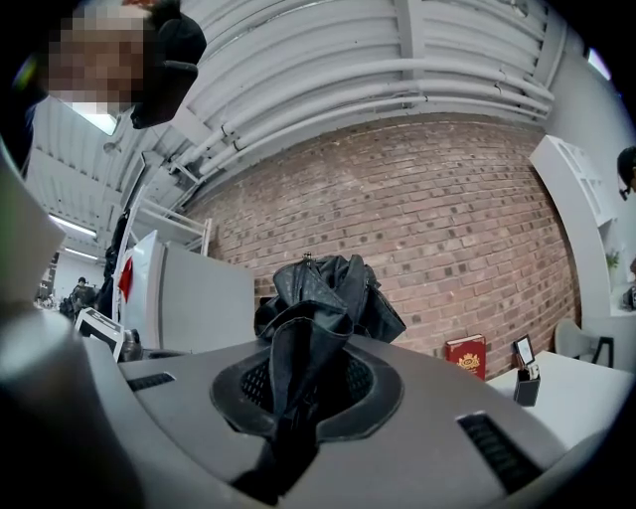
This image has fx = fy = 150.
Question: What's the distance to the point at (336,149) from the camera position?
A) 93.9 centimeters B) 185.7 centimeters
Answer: A) 93.9 centimeters

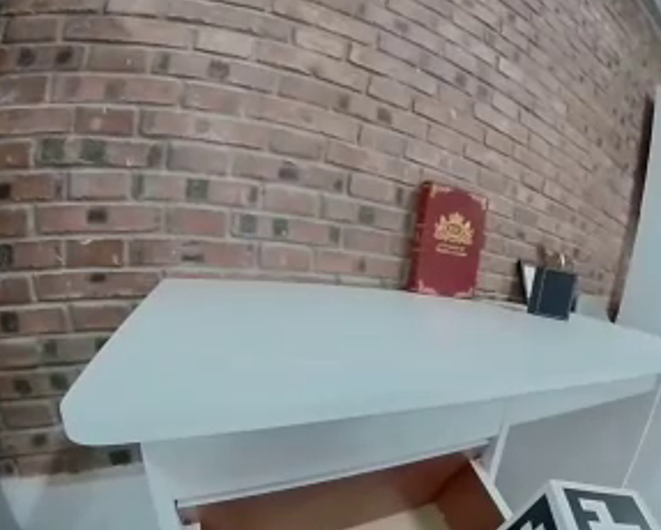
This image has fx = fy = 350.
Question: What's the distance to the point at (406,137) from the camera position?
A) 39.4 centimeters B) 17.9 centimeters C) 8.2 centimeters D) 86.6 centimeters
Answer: D) 86.6 centimeters

